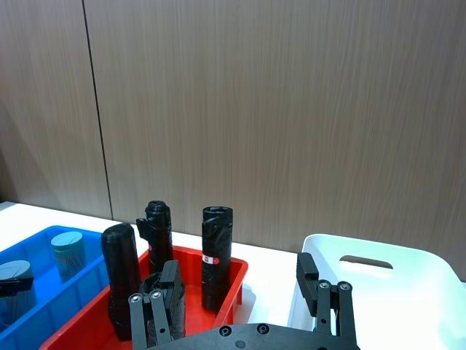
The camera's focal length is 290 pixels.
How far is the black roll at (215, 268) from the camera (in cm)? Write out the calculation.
Real span ~ 16.3 cm
Edges: (215, 311), (217, 206)
Span in pixels = sqrt((217 - 215)**2 + (311 - 206)**2) = 105 px
Distance = focal length * real span / span in pixels = 290 * 16.3 / 105 = 45.0 cm
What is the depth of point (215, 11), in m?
0.518
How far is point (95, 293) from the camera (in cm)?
46.1
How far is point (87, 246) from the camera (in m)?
0.523
